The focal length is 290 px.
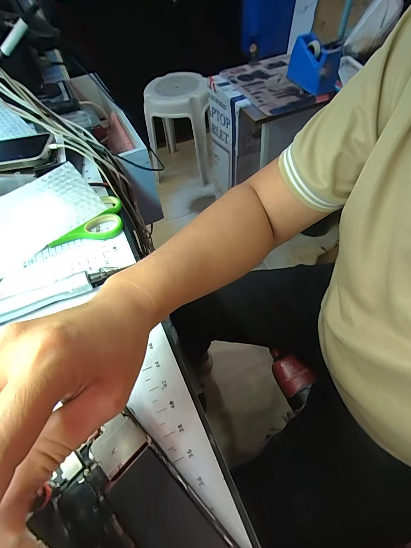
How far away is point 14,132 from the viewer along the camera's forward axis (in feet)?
1.453

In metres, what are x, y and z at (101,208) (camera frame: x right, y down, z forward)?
(-0.130, -0.082, 0.355)

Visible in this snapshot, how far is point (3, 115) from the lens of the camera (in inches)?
17.95

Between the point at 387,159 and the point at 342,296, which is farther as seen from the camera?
the point at 342,296

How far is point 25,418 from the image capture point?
0.357 feet

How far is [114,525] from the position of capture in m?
0.197

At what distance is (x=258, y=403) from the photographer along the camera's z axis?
927 millimetres

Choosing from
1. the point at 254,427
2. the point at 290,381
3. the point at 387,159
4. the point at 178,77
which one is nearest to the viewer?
the point at 387,159

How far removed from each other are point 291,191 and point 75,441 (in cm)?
26.8

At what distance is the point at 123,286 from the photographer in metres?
0.207

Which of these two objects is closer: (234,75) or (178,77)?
(234,75)

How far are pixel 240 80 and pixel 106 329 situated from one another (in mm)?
845

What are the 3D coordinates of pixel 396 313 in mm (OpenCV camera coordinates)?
(169, 35, 252)

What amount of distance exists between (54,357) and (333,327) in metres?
0.312

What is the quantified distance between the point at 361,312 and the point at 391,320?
4.4 centimetres

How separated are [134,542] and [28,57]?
2.394 ft

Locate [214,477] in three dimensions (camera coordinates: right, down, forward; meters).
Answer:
(0.007, 0.155, 0.218)

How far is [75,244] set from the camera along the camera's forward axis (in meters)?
0.360

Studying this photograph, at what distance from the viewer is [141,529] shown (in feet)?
0.646

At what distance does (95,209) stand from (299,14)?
1587 mm

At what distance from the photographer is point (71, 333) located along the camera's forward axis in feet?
0.453

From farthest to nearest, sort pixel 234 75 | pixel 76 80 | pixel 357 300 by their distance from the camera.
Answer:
pixel 234 75
pixel 76 80
pixel 357 300
